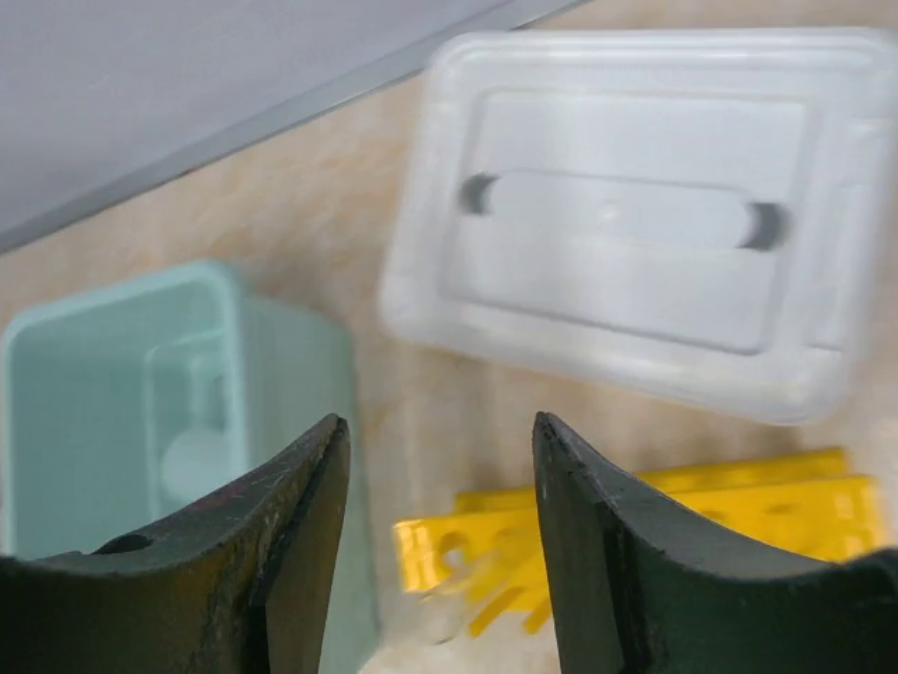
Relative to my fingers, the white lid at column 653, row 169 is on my right.
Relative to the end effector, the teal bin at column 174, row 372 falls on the left.
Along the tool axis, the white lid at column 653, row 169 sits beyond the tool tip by 24 centimetres.
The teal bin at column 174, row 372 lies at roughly 50 centimetres from the camera.
